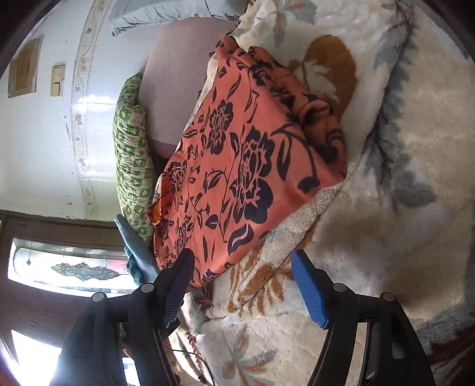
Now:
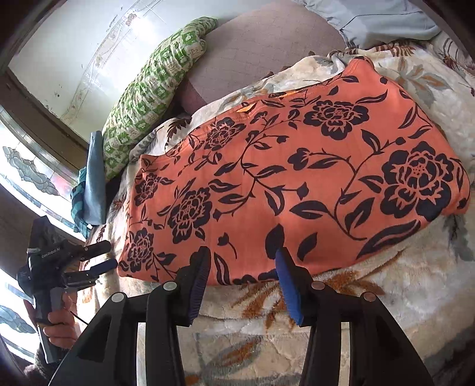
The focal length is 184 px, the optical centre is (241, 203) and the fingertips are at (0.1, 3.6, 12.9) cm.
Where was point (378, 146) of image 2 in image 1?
[238, 145]
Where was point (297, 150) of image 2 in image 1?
[205, 175]
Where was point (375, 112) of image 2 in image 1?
[236, 104]
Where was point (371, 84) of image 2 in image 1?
[232, 70]
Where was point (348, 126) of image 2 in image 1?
[223, 135]
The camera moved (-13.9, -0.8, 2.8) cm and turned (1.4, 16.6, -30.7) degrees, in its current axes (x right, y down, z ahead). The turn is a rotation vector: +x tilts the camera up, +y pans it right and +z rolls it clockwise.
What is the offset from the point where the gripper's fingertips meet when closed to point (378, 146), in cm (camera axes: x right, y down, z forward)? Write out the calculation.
Match in image 1: (238, 145)
Lens distortion: too large to triangulate
Depth by eye ≈ 12.8 cm
Right of the camera ≈ 12.7 cm
Down from the camera ≈ -5.3 cm
From the fingertips = (right, down, depth) − fingertips = (12.7, -5.3, 12.8) − (0.1, 3.6, 12.9) = (12.6, -8.9, -0.1) cm
If I closed now, would that point be between the fingertips? no
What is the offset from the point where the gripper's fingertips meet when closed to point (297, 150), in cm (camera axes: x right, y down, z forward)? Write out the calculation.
Match in image 1: (205, 175)
Lens distortion: small
With the camera's turn undone = (205, 175) rotated by (-1.4, -16.6, 30.7) degrees = (169, 147)
Parallax in x = 169 − 297 = -128 px
Pixels from centre = 169 − 241 = -72 px
Depth = (focal length × move right − pixels from centre × move ahead) ÷ parallax = (184 × (-13.9) − (-72) × 2.8) ÷ (-128) = (-2557.6 − (-201.6)) ÷ (-128) = -2356 ÷ (-128) = 18.4 cm
Right of the camera ≈ 6.1 cm
Down from the camera ≈ -5.7 cm
From the fingertips = (right, down, depth) − fingertips = (6.1, -5.7, 18.4) − (0.1, 3.6, 12.9) = (6.0, -9.3, 5.5) cm
If I closed now, would that point be between the fingertips? no
